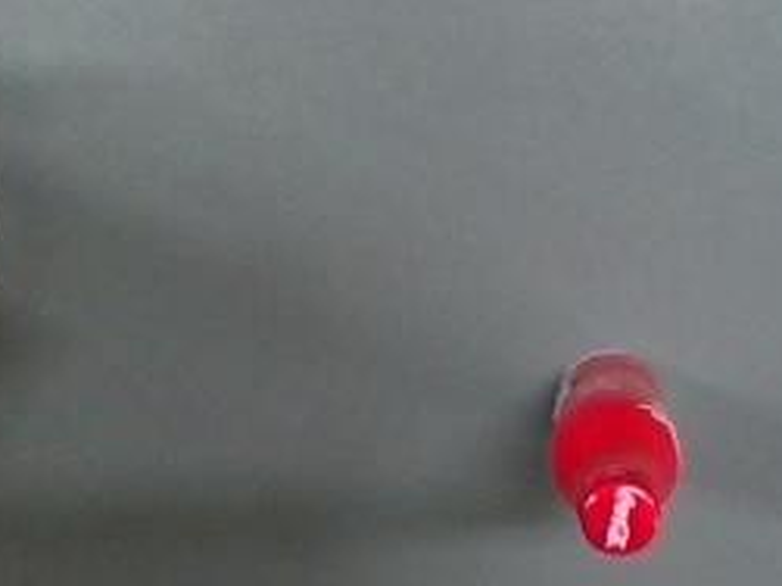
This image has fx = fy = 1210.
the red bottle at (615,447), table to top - 19 centimeters
